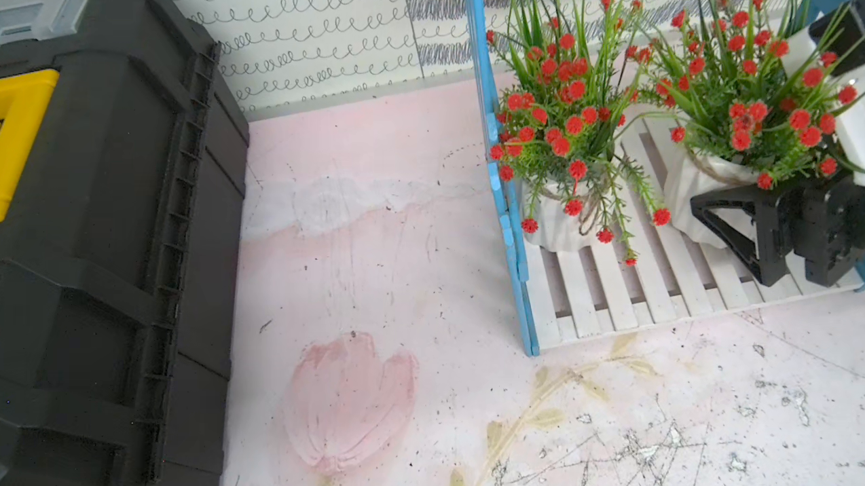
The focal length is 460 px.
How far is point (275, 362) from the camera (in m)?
0.389
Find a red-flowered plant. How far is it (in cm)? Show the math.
Pixel: (565, 106)
Edges: (496, 117), (634, 99)
Apparent size = sqrt((634 - 496)**2 + (117 - 99)**2) = 139 px
Actual size ~ 8.5 cm
Distance = focal length * actual size / apparent size = 460 * 8.5 / 139 = 28.1 cm
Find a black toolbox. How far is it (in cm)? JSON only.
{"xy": [44, 445], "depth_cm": 21.4}
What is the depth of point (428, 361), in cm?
38.1
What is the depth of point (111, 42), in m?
0.324
